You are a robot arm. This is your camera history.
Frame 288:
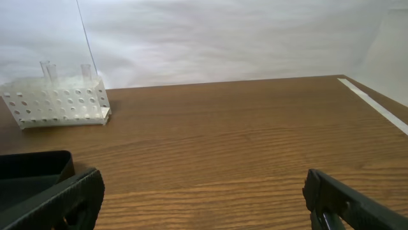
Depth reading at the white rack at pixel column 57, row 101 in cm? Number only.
42.1

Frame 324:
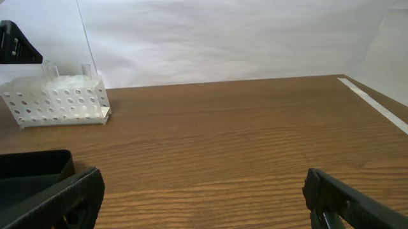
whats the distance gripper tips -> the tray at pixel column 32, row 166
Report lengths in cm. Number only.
34.6

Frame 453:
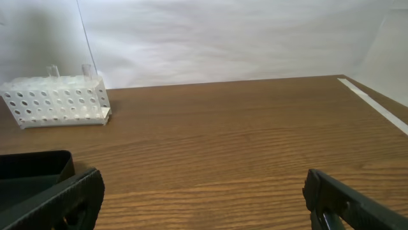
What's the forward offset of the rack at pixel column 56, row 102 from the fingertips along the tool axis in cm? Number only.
30.6

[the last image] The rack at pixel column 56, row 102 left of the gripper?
Yes.

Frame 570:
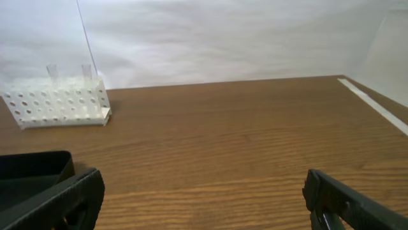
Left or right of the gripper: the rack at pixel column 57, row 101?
left

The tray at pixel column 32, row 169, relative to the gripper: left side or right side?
left

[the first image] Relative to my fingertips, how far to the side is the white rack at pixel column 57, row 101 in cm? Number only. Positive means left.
30.1

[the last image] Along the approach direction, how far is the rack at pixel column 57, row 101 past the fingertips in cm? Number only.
30.6

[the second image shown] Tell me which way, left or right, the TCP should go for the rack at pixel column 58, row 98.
left

